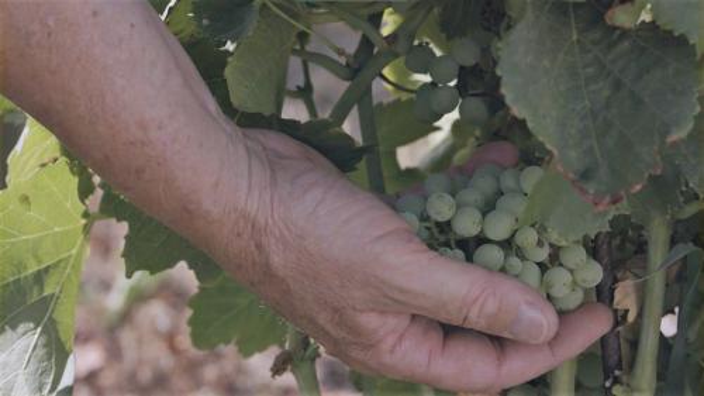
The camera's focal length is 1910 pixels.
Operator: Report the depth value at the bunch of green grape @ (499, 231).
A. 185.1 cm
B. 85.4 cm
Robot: B. 85.4 cm
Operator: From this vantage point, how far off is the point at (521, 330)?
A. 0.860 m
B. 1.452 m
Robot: A. 0.860 m
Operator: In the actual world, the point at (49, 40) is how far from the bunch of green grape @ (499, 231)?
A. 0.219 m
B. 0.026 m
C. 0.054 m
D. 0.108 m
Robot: A. 0.219 m
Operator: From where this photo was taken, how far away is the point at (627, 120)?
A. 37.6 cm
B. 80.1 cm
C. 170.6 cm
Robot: B. 80.1 cm
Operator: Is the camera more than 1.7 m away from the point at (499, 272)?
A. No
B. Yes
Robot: A. No
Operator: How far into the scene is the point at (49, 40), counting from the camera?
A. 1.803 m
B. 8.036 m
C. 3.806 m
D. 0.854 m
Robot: D. 0.854 m
